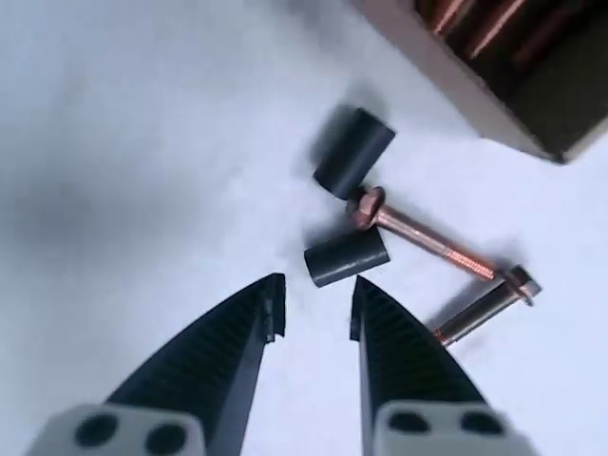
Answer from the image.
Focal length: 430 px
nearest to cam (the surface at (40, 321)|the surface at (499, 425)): The surface at (499, 425)
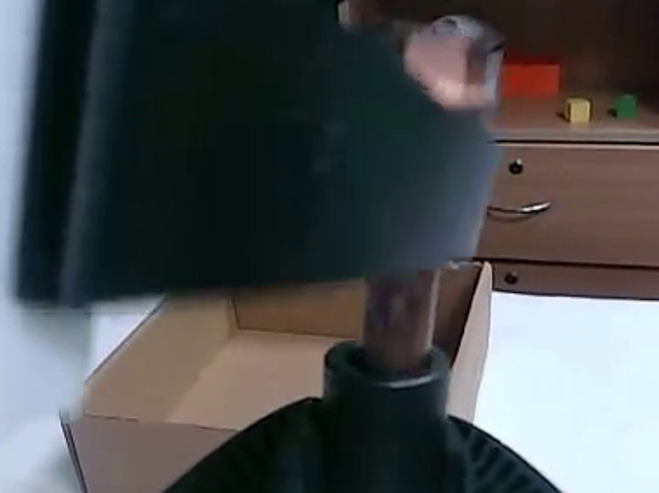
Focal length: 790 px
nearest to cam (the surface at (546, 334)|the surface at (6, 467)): The surface at (6, 467)
